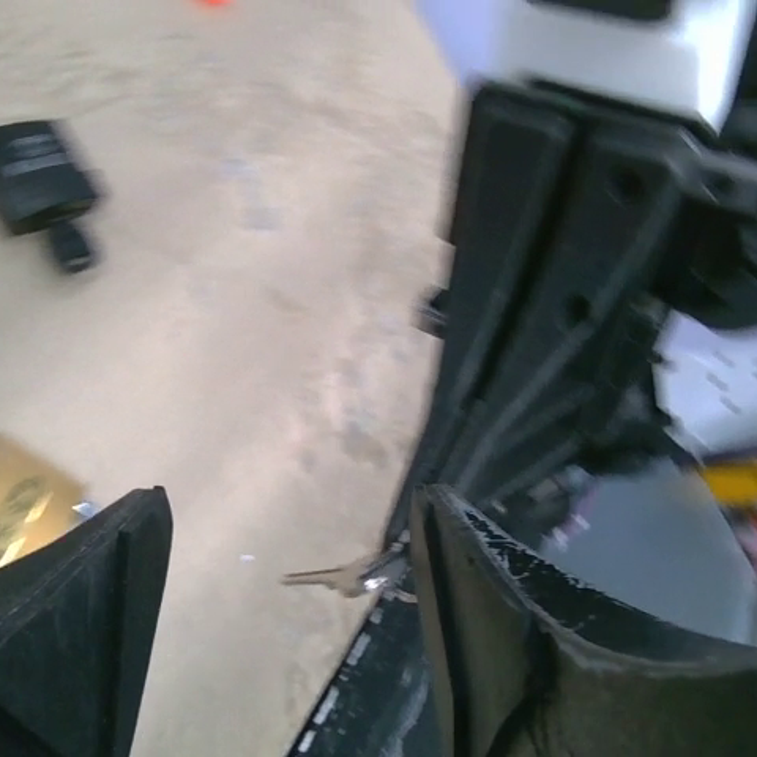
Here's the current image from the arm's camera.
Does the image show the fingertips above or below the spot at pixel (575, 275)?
In the image, the fingertips are below the spot at pixel (575, 275).
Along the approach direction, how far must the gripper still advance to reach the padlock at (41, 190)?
Approx. 0.219 m.
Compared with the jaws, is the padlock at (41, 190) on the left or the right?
Left, no doubt.
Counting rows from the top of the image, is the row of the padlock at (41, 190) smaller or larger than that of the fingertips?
The row number is smaller for the padlock at (41, 190).
